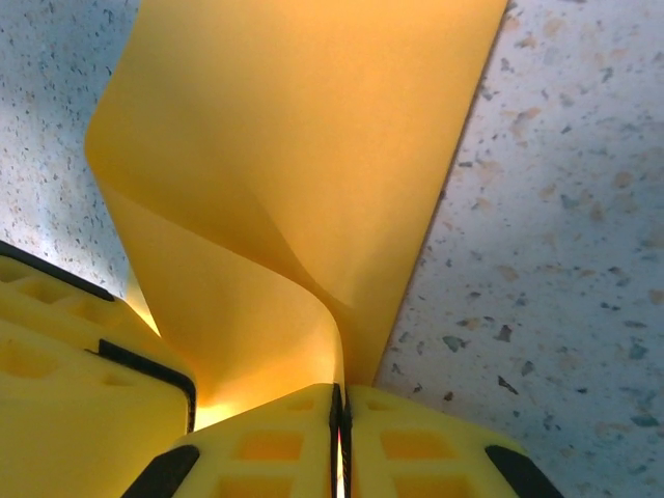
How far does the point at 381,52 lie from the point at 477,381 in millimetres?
66

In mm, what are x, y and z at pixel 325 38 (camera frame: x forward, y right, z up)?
(81, -2, 43)

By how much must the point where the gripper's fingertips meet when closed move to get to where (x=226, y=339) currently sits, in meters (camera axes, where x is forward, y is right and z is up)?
(0.020, -0.031, 0.011)

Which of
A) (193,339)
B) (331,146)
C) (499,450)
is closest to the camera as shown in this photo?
(499,450)

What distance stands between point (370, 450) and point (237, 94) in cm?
8.1

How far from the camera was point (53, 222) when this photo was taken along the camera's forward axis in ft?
0.541

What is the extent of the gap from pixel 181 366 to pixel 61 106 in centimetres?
11.6

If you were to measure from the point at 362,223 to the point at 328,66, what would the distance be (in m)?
0.033

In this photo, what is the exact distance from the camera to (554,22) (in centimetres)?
6.2

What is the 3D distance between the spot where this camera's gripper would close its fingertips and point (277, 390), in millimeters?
21

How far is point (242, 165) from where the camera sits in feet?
0.326

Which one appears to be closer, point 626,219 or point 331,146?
point 626,219

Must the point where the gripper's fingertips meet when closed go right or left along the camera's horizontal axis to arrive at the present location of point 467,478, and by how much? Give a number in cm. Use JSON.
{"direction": "right", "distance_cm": 1.7}

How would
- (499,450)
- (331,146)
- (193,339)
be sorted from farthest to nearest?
(193,339), (331,146), (499,450)

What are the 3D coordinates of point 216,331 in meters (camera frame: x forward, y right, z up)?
(0.115, -0.033, -0.022)

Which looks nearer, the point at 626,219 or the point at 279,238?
the point at 626,219

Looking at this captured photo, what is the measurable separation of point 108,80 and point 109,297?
7.1cm

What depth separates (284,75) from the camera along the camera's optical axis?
0.289 feet

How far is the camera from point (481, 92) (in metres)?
0.069

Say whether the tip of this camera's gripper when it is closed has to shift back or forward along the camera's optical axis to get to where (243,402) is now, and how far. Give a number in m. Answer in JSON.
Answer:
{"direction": "forward", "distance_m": 0.021}

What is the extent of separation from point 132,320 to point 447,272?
7.5cm

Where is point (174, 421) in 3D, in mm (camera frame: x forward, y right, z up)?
(77, -30, -32)

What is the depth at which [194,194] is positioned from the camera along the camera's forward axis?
11.0 cm

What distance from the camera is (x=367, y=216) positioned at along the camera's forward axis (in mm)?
84

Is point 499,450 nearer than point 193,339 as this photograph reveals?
Yes

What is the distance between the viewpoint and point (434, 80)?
0.072 meters

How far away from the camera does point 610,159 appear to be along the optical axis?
6.1 cm
